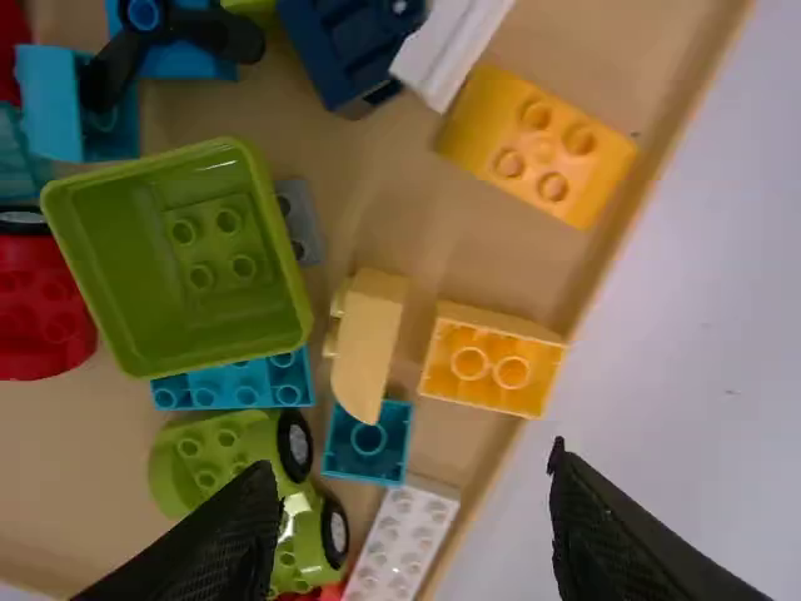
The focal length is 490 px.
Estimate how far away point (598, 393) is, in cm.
20.7
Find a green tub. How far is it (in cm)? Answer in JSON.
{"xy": [180, 263], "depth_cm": 16.6}
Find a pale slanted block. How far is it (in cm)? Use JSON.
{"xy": [368, 344], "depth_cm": 16.5}
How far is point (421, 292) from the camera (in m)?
0.192
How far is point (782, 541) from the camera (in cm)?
22.9
